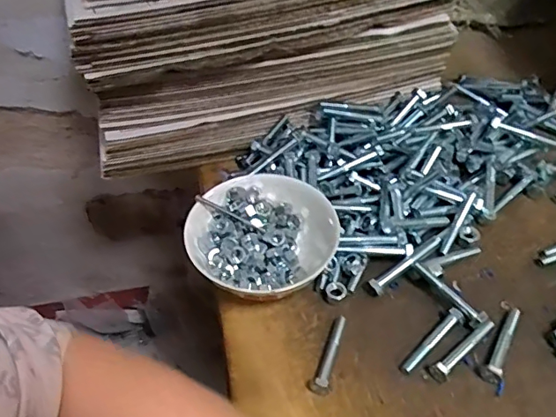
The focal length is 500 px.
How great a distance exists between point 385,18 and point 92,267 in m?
0.765

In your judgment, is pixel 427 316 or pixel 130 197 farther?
pixel 130 197

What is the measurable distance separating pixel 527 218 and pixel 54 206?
29.99 inches

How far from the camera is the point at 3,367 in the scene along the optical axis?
0.764 ft

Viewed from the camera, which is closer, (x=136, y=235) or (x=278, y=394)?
(x=278, y=394)

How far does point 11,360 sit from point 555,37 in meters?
0.789

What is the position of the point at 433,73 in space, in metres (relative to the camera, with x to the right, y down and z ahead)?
(0.171, -0.149, 0.592)

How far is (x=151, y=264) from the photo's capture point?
3.300ft

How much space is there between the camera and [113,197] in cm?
91.1

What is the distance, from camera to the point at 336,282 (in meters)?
0.456

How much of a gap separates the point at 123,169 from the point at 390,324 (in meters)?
0.325

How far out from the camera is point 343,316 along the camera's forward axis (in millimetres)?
435

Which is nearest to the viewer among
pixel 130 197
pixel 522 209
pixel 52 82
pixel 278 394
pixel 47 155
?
pixel 278 394

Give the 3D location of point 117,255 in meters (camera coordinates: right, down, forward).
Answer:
(-0.332, 0.097, 0.998)

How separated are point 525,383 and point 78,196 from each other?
0.764 m

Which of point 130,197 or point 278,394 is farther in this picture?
point 130,197

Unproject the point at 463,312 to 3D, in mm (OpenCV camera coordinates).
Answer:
(154, 88, 430)

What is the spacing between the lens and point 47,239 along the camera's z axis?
939 mm

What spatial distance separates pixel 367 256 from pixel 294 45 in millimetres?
226

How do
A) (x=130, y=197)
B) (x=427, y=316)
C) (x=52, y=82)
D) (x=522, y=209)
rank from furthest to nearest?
(x=130, y=197)
(x=52, y=82)
(x=522, y=209)
(x=427, y=316)

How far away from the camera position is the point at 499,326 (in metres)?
0.428

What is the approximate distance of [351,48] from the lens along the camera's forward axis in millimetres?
542

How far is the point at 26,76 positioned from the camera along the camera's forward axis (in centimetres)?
70.5
